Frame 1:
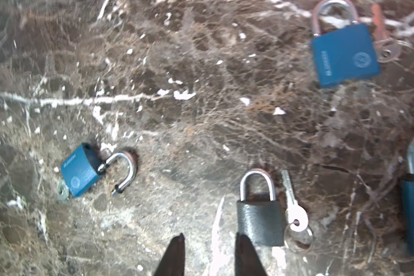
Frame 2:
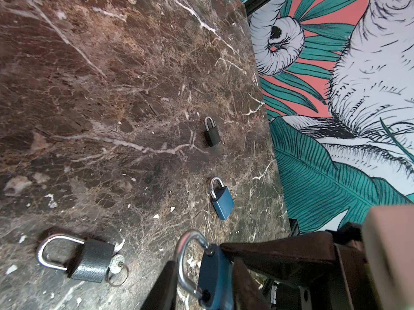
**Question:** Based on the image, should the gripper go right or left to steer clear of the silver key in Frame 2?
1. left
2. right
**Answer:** 2. right

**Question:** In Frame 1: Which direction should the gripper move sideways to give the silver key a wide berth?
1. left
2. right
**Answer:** 1. left

